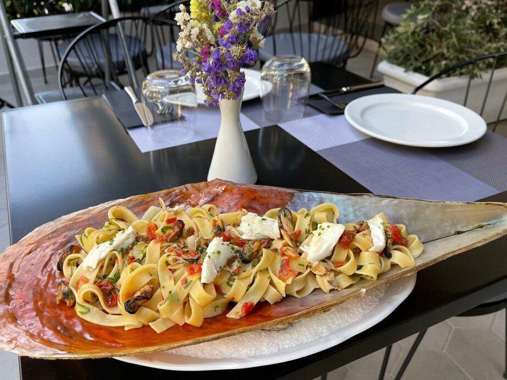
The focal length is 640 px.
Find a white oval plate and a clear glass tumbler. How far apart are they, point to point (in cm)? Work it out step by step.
White oval plate: at (289, 353), depth: about 61.3 cm
Clear glass tumbler: at (170, 106), depth: about 99.8 cm
Difference in the image plane: about 33.9 cm
Depth difference = 99.8 - 61.3 = 38.5 cm
Total distance = sqrt(difference in the image plane^2 + depth difference^2) = sqrt(33.9^2 + 38.5^2) = 51.3 cm
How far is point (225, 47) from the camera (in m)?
0.740
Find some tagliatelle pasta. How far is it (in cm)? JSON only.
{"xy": [221, 262], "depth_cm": 65.4}
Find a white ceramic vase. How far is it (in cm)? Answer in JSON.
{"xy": [231, 147], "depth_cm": 84.1}
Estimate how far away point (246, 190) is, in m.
0.771
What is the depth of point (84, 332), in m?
0.621
